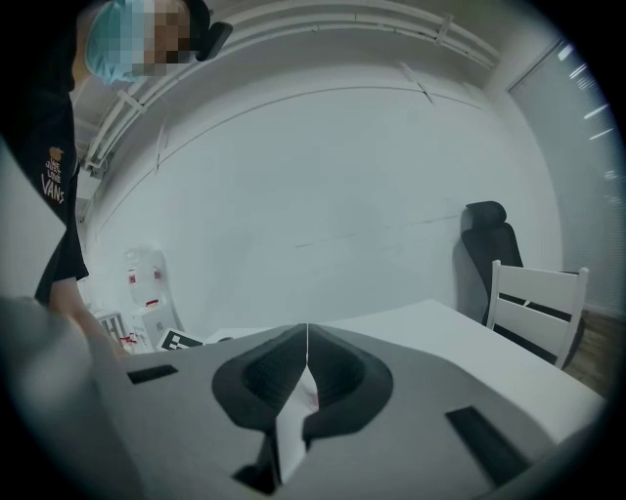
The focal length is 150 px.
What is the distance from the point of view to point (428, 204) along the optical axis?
2.280ft

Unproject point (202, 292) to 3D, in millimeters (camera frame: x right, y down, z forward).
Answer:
(-732, 281, 852)

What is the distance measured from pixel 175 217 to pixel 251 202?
0.684m

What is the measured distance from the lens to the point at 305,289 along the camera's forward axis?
777 millimetres

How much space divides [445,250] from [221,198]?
1.394 m

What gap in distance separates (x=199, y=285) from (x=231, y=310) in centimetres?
29.6

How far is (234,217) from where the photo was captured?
2.665 ft

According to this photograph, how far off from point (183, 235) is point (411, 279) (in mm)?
1495

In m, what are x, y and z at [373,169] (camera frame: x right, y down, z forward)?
(0.346, -0.457, 0.727)

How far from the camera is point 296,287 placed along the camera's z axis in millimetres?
782

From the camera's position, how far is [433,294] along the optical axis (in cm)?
69.9

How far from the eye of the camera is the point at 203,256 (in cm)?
84.2

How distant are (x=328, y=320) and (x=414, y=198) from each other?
0.839 meters

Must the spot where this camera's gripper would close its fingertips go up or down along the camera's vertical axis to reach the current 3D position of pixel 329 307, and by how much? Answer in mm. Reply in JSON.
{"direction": "down", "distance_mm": 251}

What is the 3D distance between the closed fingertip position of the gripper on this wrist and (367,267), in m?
0.703

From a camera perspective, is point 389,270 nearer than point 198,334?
Yes

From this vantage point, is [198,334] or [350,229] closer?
[350,229]

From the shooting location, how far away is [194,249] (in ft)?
2.792

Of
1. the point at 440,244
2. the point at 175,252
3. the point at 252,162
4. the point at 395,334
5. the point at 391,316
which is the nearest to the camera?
the point at 395,334

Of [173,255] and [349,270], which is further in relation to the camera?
[173,255]

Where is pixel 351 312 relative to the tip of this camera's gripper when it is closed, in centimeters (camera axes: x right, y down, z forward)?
(22.8, 28.5, 64.9)

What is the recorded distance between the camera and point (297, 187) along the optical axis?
0.771 meters

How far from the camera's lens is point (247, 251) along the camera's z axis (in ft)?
2.647

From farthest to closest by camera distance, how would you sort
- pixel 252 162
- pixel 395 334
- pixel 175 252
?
pixel 175 252, pixel 252 162, pixel 395 334

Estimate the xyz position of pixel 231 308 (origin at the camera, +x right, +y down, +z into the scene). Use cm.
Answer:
(-50.1, 35.9, 83.0)

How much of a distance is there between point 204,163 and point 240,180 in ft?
1.257

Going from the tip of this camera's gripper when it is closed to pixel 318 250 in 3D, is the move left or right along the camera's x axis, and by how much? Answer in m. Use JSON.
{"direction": "right", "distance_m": 0.045}
